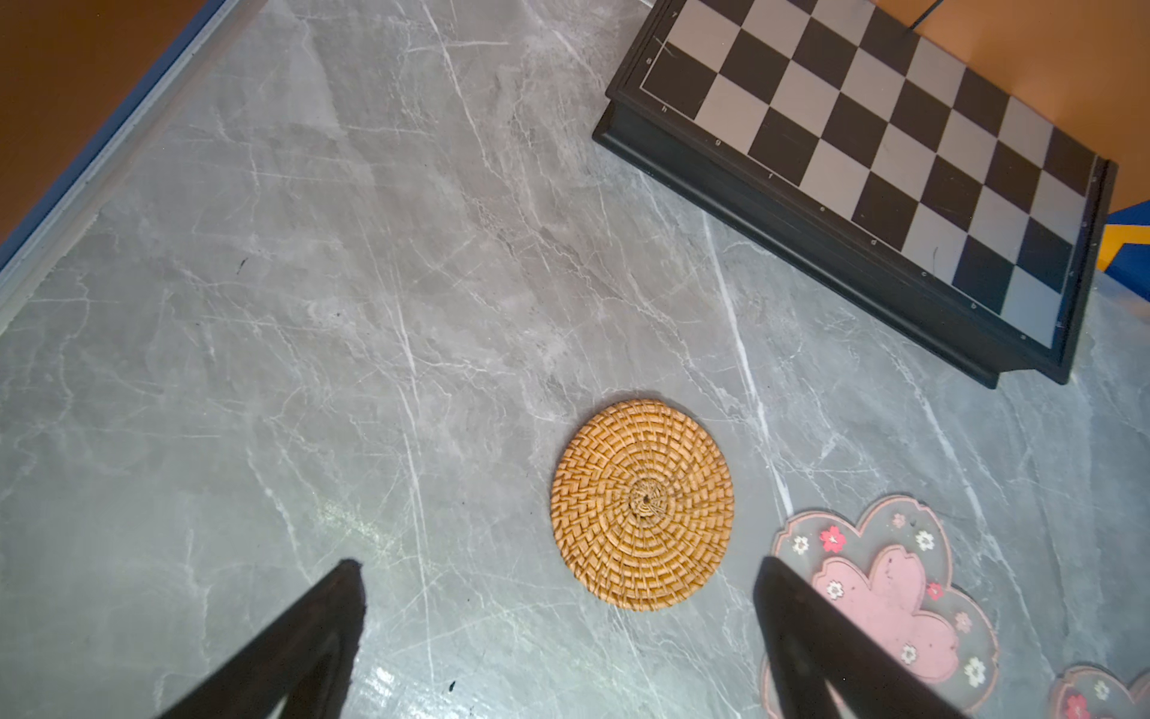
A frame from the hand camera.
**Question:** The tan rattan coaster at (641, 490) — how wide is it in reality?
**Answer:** ~4.2 in.

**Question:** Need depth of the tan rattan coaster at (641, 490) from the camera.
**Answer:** ~9.1 in.

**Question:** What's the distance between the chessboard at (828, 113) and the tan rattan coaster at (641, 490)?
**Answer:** ~9.5 in.

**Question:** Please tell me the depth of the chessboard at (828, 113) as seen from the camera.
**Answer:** ~9.7 in.

